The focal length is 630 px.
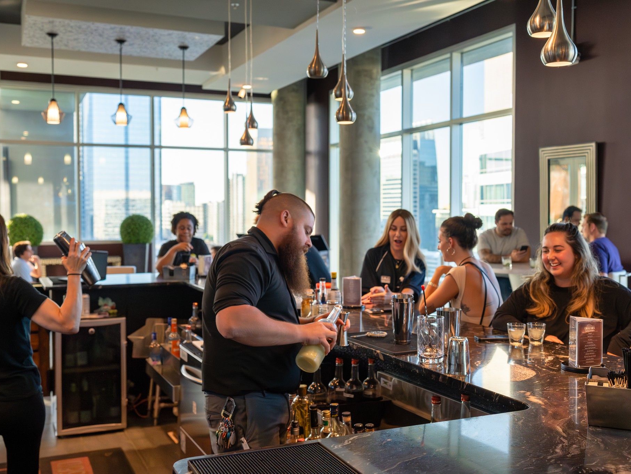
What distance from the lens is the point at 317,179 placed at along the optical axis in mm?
11836

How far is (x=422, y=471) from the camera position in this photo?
4.56ft

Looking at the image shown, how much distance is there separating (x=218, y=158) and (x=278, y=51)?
14.8ft

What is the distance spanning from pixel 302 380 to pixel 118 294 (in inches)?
101

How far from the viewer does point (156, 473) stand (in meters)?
3.90

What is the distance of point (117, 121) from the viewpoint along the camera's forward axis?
7.90 meters

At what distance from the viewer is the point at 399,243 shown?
456cm

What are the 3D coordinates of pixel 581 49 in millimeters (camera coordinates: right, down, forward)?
(2857, -2010, 6740)

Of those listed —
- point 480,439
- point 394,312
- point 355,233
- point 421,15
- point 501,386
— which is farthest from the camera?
point 355,233

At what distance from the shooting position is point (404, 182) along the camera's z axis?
10.1 m

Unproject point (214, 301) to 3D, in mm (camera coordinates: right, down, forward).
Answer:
(-329, 211, 2053)

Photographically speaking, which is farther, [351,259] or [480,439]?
[351,259]

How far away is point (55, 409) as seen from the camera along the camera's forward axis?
17.0 ft

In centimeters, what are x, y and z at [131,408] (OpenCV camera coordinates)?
(-151, 140, 516)

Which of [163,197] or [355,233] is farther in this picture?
[163,197]

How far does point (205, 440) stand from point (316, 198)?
27.9 ft

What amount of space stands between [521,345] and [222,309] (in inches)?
53.4

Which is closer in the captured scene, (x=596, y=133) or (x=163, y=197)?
(x=596, y=133)

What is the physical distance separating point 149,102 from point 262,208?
10.1 m

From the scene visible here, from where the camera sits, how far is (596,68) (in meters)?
6.58

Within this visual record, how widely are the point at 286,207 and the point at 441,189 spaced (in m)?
7.19

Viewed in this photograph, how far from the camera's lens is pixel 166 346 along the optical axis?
4842 mm

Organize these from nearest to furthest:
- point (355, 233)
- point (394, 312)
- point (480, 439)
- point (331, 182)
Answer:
point (480, 439) → point (394, 312) → point (355, 233) → point (331, 182)
